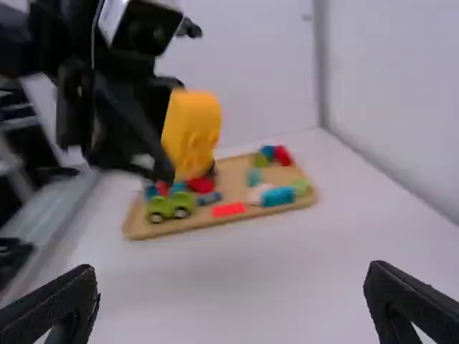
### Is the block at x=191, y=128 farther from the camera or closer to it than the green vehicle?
closer

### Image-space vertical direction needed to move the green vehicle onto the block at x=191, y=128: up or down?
up

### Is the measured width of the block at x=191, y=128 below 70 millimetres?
Yes.

